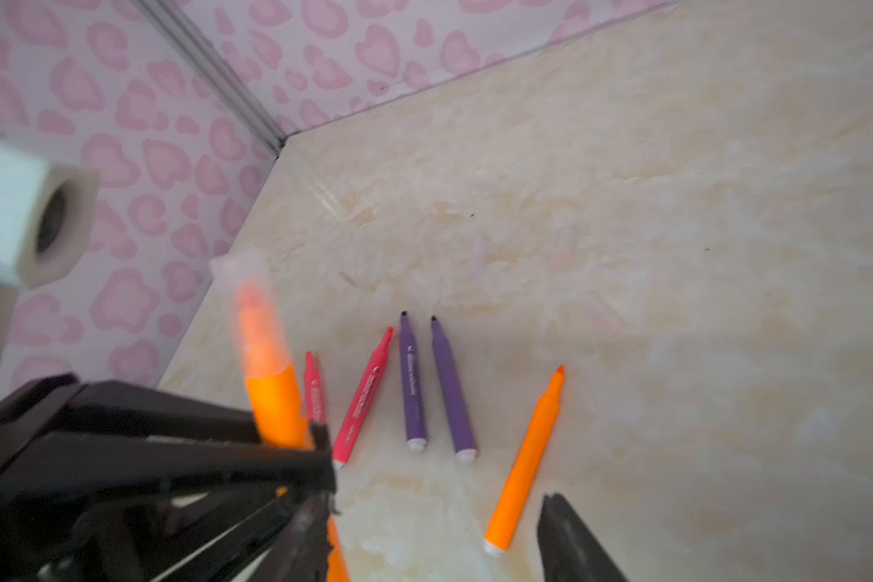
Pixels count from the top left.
The red pen at (351, 426): which way does the orange pen at (504, 521) have to move to get there, right or left?
Answer: left
With the orange pen at (504, 521) as the fixed target, is the purple pen at (444, 358) moved down or up in the image?
Answer: down
Relative to the photo, should the red pen at (351, 426) be pushed down or up so it arrives at the orange pen at (504, 521)?
Answer: down
